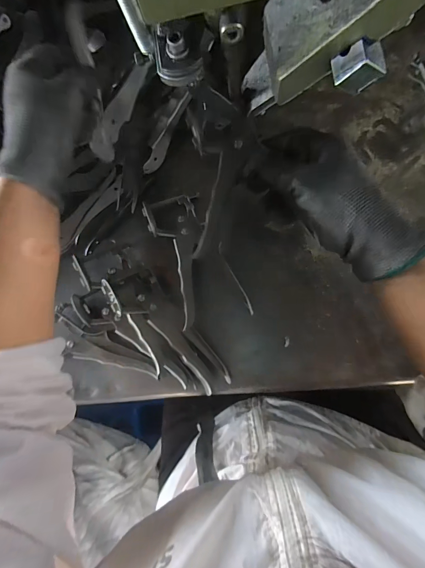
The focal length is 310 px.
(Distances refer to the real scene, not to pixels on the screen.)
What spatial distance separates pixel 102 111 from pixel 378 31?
0.814 ft

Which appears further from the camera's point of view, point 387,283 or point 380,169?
point 380,169

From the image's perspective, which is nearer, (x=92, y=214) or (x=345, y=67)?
(x=345, y=67)

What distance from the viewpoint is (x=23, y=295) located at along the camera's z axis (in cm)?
22.5

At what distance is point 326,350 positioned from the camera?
35.2 cm

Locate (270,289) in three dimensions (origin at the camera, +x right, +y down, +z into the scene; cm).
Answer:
(6.9, 0.7, 36.6)

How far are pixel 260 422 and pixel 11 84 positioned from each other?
0.390 m

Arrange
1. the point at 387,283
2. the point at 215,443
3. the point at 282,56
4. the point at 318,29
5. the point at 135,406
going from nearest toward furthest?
the point at 318,29 < the point at 282,56 < the point at 387,283 < the point at 215,443 < the point at 135,406

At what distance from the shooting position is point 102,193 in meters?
0.377

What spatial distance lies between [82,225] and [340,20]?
0.316 metres

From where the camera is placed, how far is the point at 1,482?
182 mm

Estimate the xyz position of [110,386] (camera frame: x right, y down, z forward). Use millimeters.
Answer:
(-124, 124, 376)

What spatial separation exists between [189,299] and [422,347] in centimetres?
21.6

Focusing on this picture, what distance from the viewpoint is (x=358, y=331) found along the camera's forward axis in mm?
345

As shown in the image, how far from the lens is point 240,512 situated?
0.182 meters

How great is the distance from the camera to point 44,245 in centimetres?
24.5

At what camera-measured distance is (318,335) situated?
1.167 ft

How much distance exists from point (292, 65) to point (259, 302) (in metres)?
0.236

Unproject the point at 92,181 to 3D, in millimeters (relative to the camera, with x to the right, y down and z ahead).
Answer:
(-146, -124, 376)

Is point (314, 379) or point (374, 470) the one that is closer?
point (374, 470)

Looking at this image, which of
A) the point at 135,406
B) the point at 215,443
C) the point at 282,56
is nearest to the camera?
the point at 282,56

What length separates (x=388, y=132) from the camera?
0.357 meters

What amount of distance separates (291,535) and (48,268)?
244 millimetres
